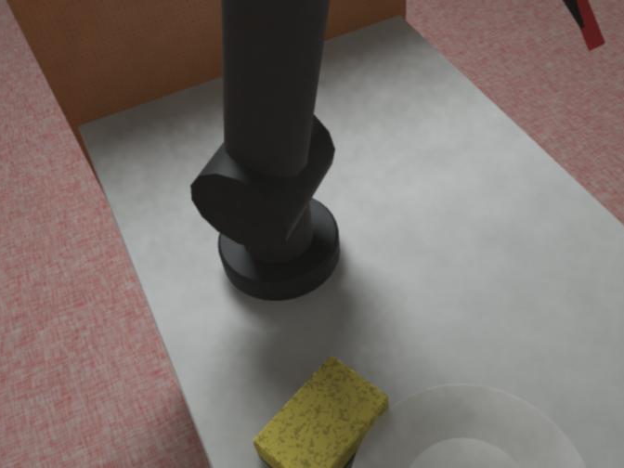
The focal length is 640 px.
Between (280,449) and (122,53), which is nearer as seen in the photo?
(280,449)

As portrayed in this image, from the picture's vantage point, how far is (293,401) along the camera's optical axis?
0.60m

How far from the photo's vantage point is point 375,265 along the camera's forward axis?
0.74 metres

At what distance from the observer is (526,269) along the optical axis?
717 millimetres

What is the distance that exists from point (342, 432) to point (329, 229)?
0.24 meters

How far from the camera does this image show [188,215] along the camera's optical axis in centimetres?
81.2

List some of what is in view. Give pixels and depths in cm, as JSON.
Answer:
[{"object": "sponge", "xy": [322, 421], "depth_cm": 58.9}]

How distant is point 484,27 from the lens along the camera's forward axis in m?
2.34

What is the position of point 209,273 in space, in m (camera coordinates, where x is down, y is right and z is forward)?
(0.046, -0.119, 0.753)

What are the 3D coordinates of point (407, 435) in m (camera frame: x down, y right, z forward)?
(0.189, 0.090, 0.599)

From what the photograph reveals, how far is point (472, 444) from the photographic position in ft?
1.95

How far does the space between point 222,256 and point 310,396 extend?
20.0 cm

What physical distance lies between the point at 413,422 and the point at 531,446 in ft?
0.36

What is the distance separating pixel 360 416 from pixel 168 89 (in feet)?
1.94

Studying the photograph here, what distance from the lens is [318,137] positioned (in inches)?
25.32

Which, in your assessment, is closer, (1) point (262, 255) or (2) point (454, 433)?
(2) point (454, 433)

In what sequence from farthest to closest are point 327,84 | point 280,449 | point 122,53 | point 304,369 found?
point 327,84, point 122,53, point 304,369, point 280,449

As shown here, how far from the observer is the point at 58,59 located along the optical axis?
0.86 m
